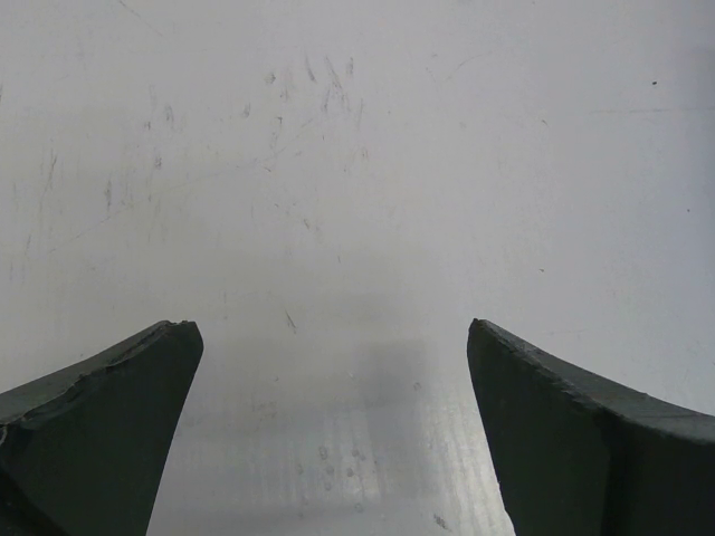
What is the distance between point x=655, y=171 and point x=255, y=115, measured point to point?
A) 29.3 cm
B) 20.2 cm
B
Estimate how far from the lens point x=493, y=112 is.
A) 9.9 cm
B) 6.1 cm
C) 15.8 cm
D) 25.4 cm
D
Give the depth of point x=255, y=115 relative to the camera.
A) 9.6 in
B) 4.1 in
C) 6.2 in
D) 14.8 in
A
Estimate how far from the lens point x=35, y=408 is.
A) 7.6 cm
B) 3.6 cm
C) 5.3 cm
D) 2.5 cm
A
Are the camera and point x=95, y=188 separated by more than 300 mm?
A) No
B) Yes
A
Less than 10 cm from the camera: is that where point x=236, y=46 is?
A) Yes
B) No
B
